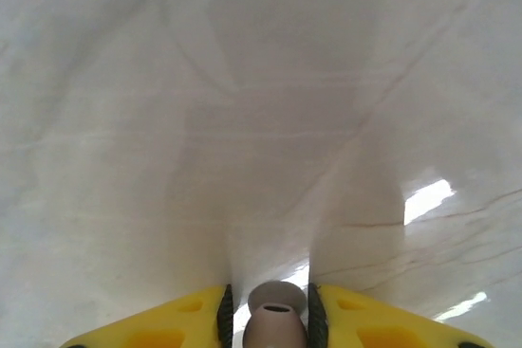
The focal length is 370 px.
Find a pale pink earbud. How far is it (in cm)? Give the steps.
Pixel: (274, 338)
Opposite edges: (245, 330), (305, 330)
Apparent size = 305 - 245 = 60 px
Actual size ≈ 1.4 cm
Distance from the camera = focal length × actual size / apparent size = 370 × 1.4 / 60 = 8.6 cm
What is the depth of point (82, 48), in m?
0.07
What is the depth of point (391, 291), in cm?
9.0
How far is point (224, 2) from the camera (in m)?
0.07
